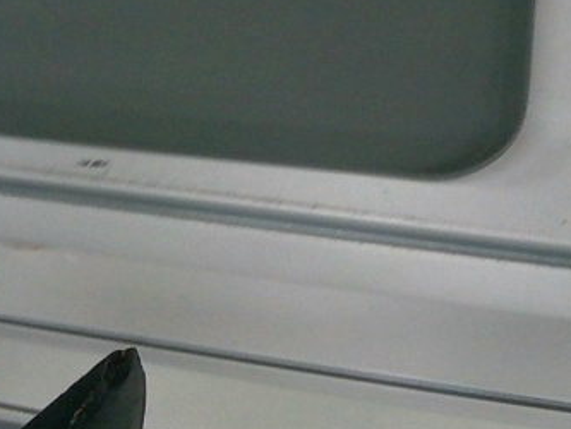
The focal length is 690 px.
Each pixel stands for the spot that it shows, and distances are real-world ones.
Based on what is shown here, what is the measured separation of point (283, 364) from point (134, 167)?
0.269 metres

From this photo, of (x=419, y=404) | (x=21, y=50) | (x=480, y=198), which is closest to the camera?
(x=480, y=198)

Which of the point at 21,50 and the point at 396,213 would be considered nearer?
the point at 396,213

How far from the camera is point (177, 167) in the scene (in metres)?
0.256

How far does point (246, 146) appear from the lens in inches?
9.96

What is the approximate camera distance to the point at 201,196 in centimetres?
24.8

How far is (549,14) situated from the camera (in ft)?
0.841

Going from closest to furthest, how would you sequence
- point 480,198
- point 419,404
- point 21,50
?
point 480,198 < point 21,50 < point 419,404

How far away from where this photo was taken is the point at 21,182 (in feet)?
0.877

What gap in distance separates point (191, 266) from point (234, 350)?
9.78 inches

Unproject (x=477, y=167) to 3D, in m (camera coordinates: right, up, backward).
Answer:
(0.066, 0.016, -0.230)

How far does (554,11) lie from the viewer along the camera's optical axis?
25.7cm

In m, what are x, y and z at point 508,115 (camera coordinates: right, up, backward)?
(0.079, 0.035, -0.236)

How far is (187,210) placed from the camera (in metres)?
0.252

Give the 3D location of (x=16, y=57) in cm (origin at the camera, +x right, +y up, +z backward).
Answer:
(-11.1, 6.5, -29.3)

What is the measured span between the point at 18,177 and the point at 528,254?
0.189m

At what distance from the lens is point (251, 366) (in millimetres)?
496

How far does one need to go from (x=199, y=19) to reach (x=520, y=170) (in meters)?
0.143

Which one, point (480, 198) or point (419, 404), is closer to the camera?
point (480, 198)

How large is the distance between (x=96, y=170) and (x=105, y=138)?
1.4cm

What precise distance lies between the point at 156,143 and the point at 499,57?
13.2 centimetres

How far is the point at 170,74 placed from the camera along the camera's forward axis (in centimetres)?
27.4
